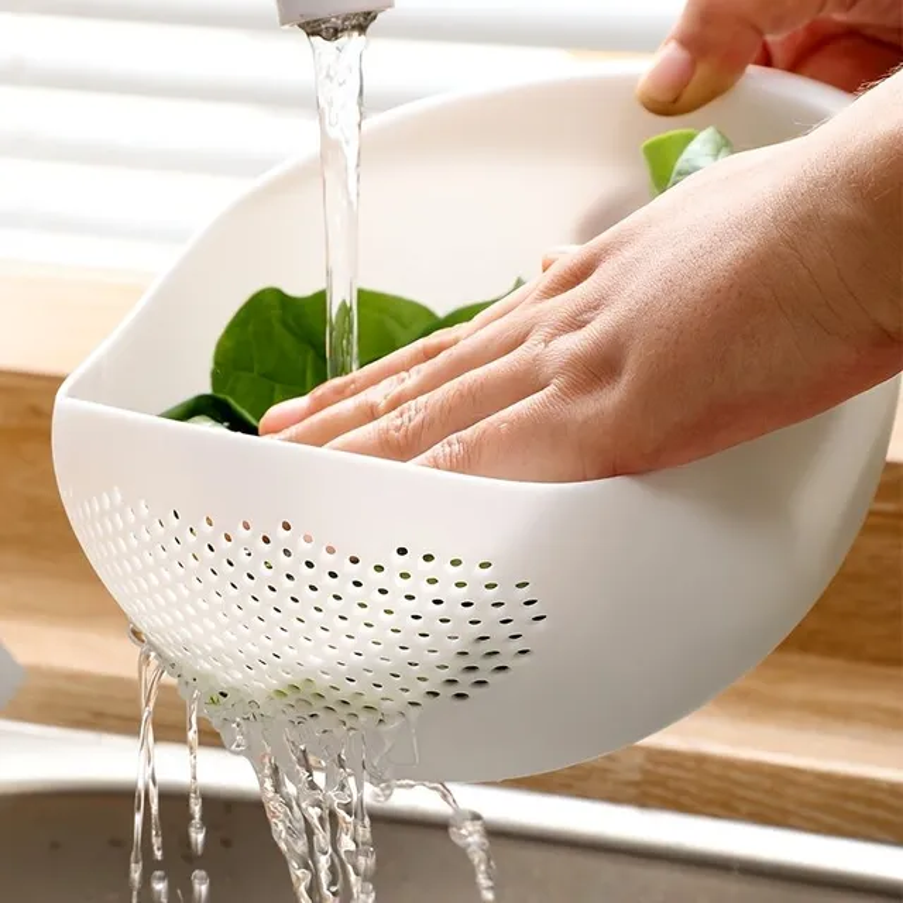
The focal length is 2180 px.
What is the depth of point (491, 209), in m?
0.788
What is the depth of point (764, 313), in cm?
55.5
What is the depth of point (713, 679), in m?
0.611
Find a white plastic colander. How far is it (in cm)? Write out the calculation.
Pixel: (432, 543)
Opposite edges: (59, 470), (878, 470)
Size in the image = 878 − 59 = 819 px
Actual size ≈ 22.5 cm
Depth = focal length × actual size / size in the image = 2180 × 22.5 / 819 = 59.9 cm
